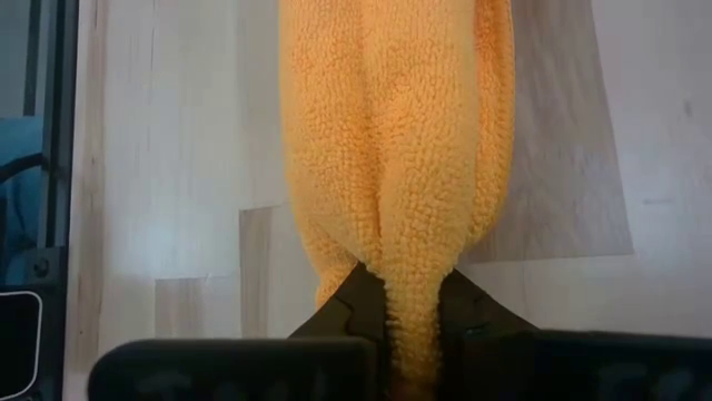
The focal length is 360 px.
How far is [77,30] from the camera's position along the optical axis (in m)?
0.192

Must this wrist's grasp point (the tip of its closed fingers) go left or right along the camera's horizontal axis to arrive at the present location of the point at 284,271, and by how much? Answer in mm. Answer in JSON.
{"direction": "left", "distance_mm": 39}

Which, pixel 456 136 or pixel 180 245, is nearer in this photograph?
pixel 456 136

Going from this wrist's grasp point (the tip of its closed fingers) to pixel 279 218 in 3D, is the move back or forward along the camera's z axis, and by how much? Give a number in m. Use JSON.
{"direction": "forward", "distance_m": 0.033}

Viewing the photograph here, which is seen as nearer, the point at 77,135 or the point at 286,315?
the point at 286,315

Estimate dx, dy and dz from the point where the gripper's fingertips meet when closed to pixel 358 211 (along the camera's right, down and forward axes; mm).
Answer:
(-10, -16, -19)

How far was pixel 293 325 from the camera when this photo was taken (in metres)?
0.135

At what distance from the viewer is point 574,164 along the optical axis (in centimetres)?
11.2

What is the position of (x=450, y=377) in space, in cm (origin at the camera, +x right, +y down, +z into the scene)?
(1.8, 3.5, 7.1)

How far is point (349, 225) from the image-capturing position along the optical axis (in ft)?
0.299

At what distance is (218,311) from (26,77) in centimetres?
18.0

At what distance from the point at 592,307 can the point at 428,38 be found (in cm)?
9.1

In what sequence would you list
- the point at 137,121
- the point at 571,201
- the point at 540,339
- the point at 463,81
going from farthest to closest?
1. the point at 137,121
2. the point at 571,201
3. the point at 463,81
4. the point at 540,339

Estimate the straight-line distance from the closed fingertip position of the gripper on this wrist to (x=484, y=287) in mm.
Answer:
33

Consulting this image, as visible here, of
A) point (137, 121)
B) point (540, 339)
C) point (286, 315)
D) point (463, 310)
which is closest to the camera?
point (540, 339)

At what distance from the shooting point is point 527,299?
11.2 cm

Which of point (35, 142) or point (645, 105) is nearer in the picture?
point (645, 105)

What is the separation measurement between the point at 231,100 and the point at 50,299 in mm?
126

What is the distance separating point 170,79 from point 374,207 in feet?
0.437

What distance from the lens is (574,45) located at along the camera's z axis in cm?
11.6

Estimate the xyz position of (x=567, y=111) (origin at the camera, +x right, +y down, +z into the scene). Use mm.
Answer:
(67, -29, 115)

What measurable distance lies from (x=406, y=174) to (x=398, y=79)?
0.085ft

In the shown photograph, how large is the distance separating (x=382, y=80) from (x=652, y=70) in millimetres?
85

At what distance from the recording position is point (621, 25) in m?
0.113

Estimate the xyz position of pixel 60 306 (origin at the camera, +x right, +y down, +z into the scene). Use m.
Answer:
(-0.141, 0.050, 0.170)

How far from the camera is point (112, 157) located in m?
0.174

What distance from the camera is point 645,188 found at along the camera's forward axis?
10.6cm
